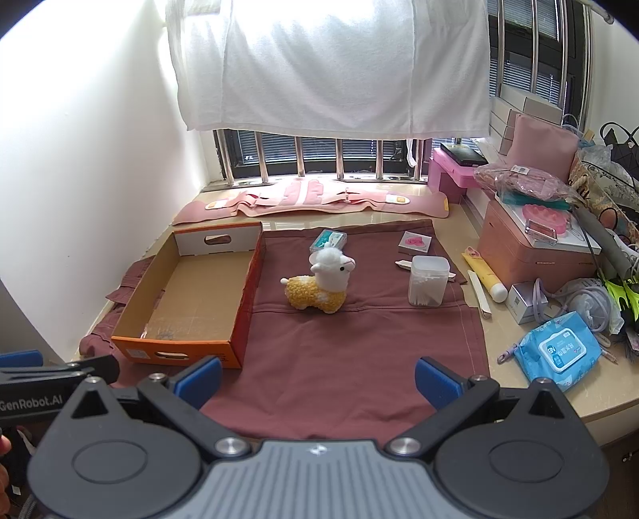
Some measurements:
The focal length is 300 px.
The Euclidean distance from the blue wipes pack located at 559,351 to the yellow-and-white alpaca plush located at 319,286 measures 43.2 centimetres.
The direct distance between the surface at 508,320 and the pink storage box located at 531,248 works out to 14.1 centimetres.
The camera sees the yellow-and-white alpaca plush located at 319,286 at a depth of 48.5 centimetres.
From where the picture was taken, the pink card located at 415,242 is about 63.6 centimetres away.
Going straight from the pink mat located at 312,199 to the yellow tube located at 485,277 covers 53.5 centimetres.
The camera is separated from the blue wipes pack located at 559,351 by 37.1 centimetres.
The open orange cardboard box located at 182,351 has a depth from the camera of 41.2 centimetres.
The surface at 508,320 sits 47.4 centimetres from the camera.
